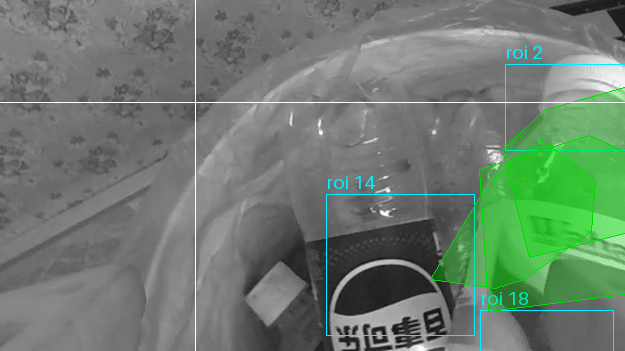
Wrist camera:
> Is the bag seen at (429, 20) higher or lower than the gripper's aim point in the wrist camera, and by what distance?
0.01 m up.
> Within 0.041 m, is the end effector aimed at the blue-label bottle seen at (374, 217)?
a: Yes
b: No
b: No
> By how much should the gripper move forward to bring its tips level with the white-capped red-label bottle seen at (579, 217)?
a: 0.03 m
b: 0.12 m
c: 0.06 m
c: 0.06 m
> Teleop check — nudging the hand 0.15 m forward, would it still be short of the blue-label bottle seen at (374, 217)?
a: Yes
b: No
b: No
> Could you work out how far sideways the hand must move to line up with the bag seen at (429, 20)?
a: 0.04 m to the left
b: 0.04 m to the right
b: 0.04 m to the right
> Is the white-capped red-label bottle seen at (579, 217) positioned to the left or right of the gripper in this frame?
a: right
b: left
a: right
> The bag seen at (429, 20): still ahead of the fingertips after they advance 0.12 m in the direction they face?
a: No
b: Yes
b: Yes
